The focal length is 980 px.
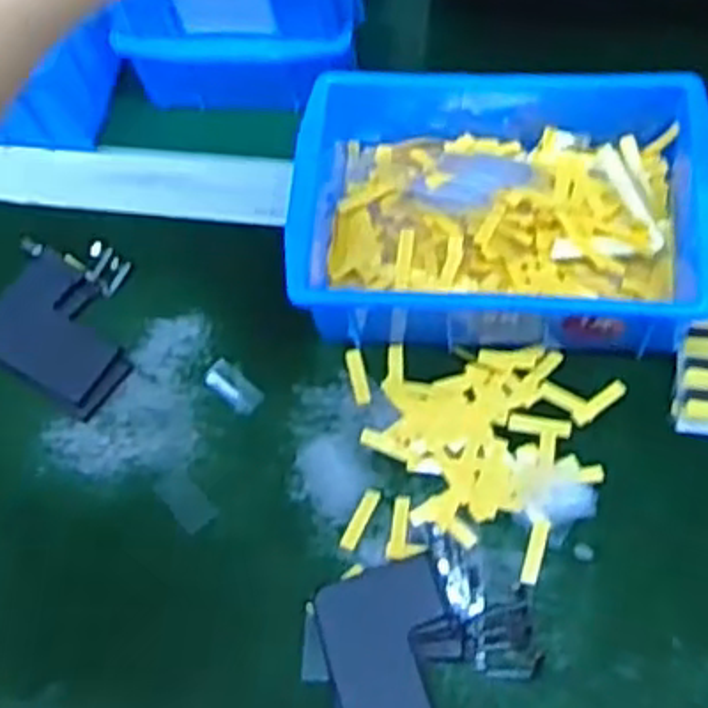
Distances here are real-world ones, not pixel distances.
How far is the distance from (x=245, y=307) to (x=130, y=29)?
16.2 centimetres

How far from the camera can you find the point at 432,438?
48.4cm

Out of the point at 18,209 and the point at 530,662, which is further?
the point at 18,209

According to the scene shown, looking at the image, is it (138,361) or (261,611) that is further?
(138,361)

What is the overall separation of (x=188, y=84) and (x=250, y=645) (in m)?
0.311

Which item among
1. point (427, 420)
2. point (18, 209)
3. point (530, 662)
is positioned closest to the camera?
point (530, 662)

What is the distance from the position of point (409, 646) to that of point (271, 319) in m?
0.183

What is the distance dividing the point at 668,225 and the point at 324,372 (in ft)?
0.635

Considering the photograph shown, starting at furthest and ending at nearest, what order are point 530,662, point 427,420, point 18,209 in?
1. point 18,209
2. point 427,420
3. point 530,662

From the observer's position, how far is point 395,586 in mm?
442

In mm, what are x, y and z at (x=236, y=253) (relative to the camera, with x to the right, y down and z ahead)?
(-64, -55, 537)

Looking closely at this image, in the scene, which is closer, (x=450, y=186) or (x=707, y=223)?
(x=707, y=223)

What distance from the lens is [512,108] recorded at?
52.5cm

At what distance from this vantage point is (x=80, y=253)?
546 millimetres

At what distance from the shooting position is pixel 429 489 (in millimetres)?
476

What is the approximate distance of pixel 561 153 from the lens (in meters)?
0.515

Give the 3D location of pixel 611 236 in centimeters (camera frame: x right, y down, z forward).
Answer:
(13.0, -5.9, 48.7)

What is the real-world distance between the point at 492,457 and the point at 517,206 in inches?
5.14

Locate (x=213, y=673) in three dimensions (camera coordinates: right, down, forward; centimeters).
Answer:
(-6.4, 14.5, 45.9)

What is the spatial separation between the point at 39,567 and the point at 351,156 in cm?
26.7

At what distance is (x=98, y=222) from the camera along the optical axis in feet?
1.804

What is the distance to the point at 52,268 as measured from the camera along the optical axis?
0.545 metres

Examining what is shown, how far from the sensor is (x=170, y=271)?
54.1 cm
